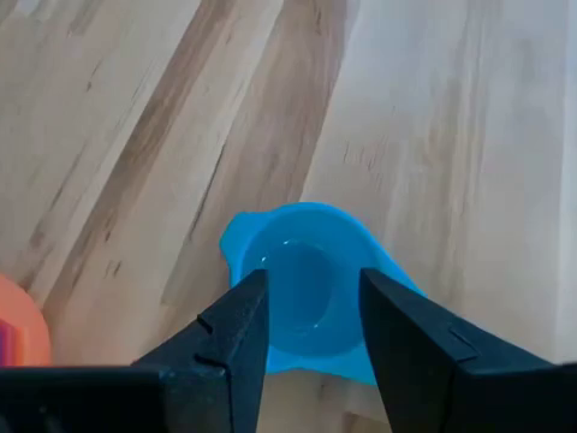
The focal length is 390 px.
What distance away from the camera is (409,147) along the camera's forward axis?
0.210 metres

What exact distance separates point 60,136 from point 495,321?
0.736ft

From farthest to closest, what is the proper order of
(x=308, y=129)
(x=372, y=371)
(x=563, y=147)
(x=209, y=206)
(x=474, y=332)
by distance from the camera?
(x=563, y=147) > (x=308, y=129) > (x=209, y=206) > (x=372, y=371) > (x=474, y=332)

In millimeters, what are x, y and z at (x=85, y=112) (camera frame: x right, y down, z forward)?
(-100, -52, 190)

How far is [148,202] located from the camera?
17.9 centimetres

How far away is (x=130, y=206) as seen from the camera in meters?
0.177

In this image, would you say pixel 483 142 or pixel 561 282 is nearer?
pixel 561 282

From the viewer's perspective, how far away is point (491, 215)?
202 mm

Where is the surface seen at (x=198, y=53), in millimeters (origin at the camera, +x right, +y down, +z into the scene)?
(-49, -89, 211)

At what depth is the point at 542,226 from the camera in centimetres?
20.4

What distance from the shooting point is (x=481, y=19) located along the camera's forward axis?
0.252 meters

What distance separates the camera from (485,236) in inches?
7.78

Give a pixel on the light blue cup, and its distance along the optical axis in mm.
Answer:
[304,257], 171 mm

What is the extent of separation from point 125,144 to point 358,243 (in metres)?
0.120

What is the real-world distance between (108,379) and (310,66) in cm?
21.2

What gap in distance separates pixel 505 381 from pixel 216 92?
19.0 cm

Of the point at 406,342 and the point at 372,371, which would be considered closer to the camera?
the point at 406,342

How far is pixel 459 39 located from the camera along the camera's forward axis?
24.3cm
